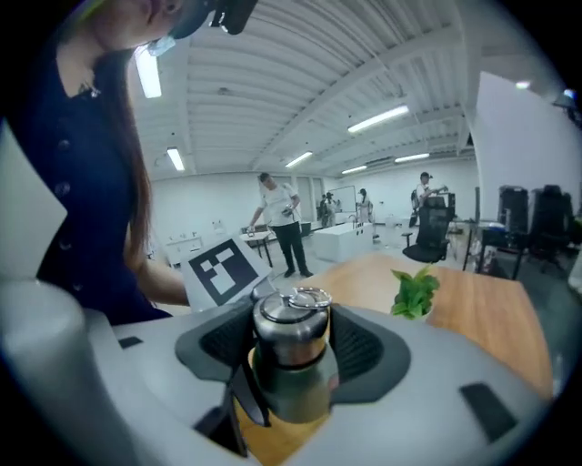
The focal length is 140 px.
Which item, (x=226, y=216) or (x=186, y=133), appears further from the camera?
(x=226, y=216)

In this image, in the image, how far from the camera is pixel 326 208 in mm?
4377

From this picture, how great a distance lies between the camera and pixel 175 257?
309.8 centimetres

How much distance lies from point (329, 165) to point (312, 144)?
1.82m

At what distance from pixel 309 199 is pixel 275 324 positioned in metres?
5.39

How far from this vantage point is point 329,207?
4.29 m

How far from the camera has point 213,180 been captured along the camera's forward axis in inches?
147.70

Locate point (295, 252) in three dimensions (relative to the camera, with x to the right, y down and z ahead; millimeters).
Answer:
(59, 304, 2286)

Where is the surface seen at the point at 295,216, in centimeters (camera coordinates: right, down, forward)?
(5.7, -29.3, 218.5)

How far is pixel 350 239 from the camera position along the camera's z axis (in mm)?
2838

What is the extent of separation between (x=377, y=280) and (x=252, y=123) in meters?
2.99

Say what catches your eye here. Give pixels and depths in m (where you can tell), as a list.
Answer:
- ring [309, 296]
- lid [291, 328]: 0.068 m

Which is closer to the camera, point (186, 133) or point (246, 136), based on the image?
point (186, 133)

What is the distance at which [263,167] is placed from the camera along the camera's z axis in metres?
4.43

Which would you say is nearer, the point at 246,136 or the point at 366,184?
the point at 246,136

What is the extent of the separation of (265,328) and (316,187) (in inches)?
217.78

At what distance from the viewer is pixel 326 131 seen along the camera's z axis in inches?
107.34

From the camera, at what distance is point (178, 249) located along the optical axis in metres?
3.16
